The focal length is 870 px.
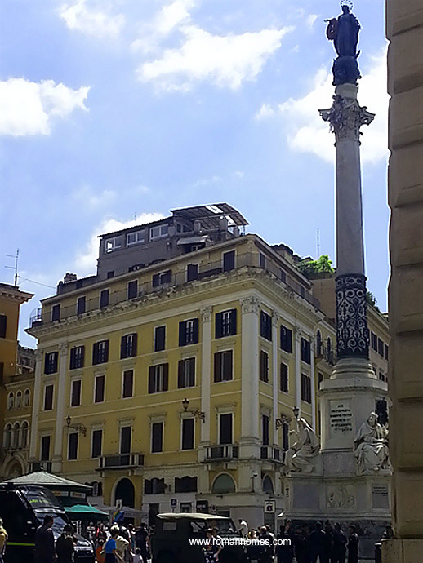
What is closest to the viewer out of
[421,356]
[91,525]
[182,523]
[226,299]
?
[421,356]

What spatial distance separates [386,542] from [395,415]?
1.08 metres

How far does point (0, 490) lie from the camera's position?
21.4 metres

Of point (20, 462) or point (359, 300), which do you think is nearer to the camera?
point (359, 300)

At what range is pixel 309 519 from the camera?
25797mm

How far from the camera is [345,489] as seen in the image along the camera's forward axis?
84.5 ft

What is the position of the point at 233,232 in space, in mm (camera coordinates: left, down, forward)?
(-1599, -3460, 62125)

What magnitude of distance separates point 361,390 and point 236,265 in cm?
2291

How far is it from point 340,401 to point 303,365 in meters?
26.7

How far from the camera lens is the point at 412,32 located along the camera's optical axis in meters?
8.10

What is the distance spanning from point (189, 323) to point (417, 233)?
1677 inches

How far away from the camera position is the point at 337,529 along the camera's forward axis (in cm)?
2298

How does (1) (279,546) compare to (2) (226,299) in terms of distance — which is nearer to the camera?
(1) (279,546)

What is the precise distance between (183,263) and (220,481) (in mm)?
13452

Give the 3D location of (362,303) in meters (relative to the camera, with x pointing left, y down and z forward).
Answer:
(-4.88, 0.70, 28.11)

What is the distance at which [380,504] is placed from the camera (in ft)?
83.8

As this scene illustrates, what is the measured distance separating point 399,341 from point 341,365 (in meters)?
20.5

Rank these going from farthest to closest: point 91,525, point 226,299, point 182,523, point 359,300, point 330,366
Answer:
1. point 330,366
2. point 226,299
3. point 91,525
4. point 359,300
5. point 182,523

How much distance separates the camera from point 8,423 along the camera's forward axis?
6094 centimetres

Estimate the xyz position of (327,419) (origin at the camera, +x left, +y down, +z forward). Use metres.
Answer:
(-3.61, 4.32, 27.23)

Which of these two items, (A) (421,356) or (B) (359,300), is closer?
(A) (421,356)

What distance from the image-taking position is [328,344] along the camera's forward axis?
57.8 meters

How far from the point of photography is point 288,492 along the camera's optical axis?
2636cm
